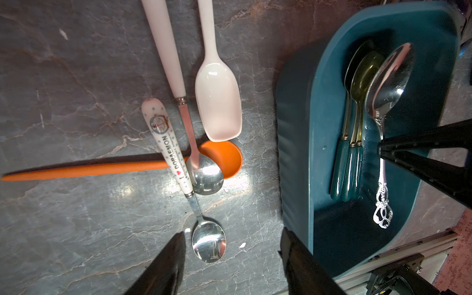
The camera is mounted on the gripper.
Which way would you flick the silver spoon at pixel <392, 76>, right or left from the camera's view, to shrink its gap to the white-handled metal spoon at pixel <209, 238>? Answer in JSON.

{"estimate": "left"}

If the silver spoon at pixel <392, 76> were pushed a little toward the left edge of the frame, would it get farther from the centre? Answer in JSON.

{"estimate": "no"}

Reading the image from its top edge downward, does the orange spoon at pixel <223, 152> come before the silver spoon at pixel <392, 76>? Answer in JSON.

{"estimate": "no"}

